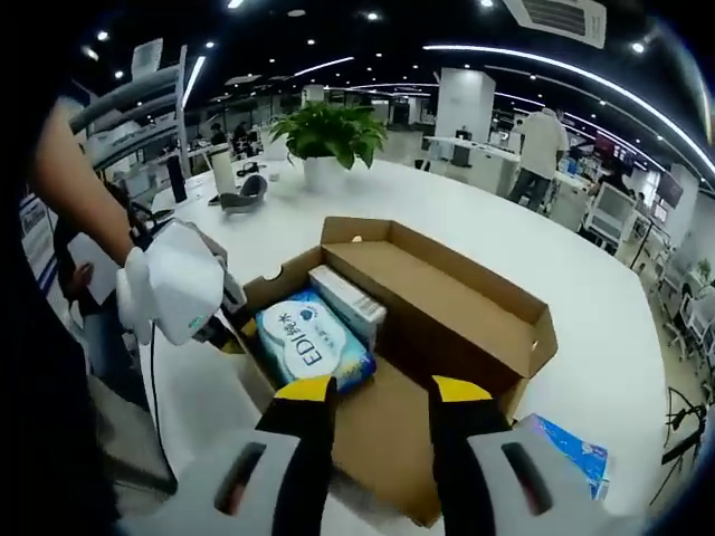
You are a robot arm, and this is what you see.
Question: Is the box at 447,303 or is the potted plant at 330,134 the farther one from the camera? Reply in plain English.
Answer: Comparing how far the box at 447,303 and the potted plant at 330,134 are from the camera, the farther is the potted plant.

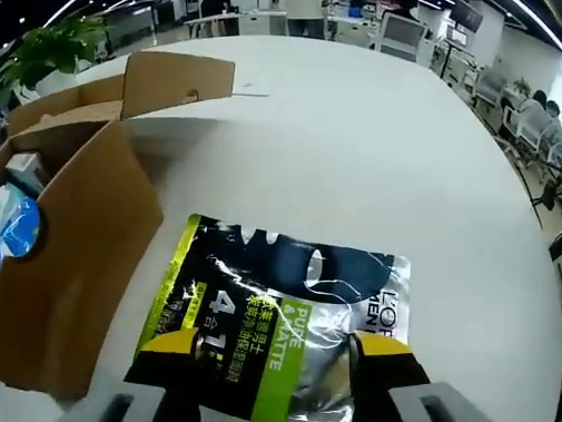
Question: Is the spot at 317,242 or is the spot at 342,404 the farther one from the camera? Reply in plain English.
Answer: Comparing how far the spot at 317,242 and the spot at 342,404 are from the camera, the farther is the spot at 317,242.

